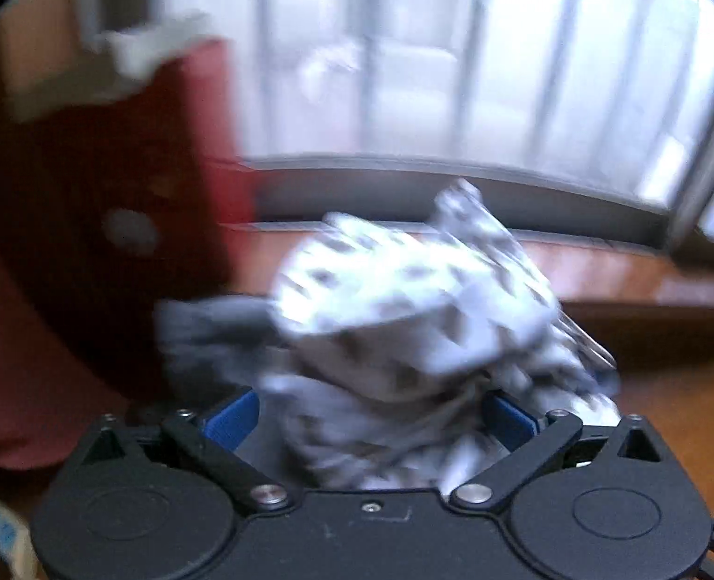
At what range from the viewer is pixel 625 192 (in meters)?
0.34

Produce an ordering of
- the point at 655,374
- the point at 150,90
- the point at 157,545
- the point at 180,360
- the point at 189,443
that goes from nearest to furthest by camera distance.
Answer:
1. the point at 157,545
2. the point at 189,443
3. the point at 150,90
4. the point at 180,360
5. the point at 655,374

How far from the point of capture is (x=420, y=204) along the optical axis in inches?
12.78

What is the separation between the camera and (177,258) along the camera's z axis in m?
0.24

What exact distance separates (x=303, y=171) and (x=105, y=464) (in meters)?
0.29

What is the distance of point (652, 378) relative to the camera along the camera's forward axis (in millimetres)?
308

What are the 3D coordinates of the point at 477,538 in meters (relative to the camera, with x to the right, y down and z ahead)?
(0.020, 0.041, 0.044)

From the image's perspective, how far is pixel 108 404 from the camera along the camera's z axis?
0.25 metres

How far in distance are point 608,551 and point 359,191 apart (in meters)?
0.32

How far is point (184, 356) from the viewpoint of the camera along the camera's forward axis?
21.9 centimetres

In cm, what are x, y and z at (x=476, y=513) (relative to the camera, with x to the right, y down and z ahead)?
(2.2, 4.1, 5.1)

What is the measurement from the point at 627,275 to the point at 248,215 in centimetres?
40.2

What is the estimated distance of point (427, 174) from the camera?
306 millimetres

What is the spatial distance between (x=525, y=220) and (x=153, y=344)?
401mm

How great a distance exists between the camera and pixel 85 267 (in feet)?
0.74

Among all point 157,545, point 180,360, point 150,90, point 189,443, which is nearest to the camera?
point 157,545

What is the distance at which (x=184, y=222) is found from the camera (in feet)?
0.73

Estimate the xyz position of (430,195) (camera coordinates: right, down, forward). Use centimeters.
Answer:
(7.0, -9.1, 31.9)

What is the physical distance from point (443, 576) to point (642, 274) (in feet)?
1.36

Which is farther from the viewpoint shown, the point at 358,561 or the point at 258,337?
the point at 258,337

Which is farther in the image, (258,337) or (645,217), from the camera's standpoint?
(645,217)

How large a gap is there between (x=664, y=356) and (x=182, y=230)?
1.850ft
